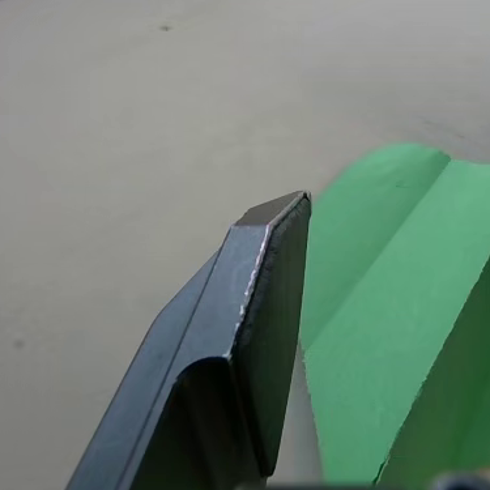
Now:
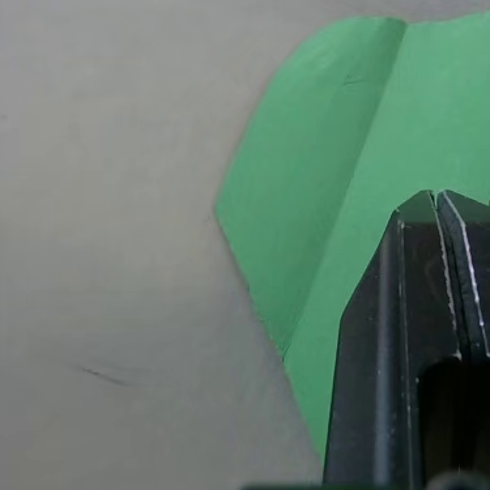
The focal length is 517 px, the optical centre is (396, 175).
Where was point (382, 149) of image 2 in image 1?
[420, 224]
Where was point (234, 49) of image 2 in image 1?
[336, 130]
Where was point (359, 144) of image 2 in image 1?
[406, 217]
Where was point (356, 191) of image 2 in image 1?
[395, 246]
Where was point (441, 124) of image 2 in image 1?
[466, 218]
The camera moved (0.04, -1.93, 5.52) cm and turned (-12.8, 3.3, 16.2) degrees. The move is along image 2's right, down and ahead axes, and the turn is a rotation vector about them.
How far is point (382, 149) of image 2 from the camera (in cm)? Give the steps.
Match in image 1: (420, 224)
Lens distortion: small
With the camera's turn undone = (420, 224) rotated by (12.8, -3.3, -16.2) degrees = (387, 105)
Parallax in y = 105 − 149 = -44 px
Pixels from centre = 105 − 175 = -70 px
Depth = (focal length × move down − pixels from centre × move ahead) ÷ parallax = (517 × (-1.93) − (-70) × 5.52) ÷ (-44) = (-997.81 − (-386.4)) ÷ (-44) = -611.41 ÷ (-44) = 13.9 cm
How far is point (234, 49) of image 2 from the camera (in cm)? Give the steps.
Match in image 1: (336, 130)
Lens distortion: small
With the camera's turn undone = (336, 130) rotated by (12.8, -3.3, -16.2) degrees = (275, 34)
Parallax in x = 275 − 234 = 41 px
Pixels from centre = 275 − 396 = -121 px
Depth = (focal length × move right − pixels from centre × move ahead) ÷ parallax = (517 × 0.04 − (-121) × 5.52) ÷ 41 = (20.68 − (-667.92)) ÷ 41 = 688.6 ÷ 41 = 16.8 cm
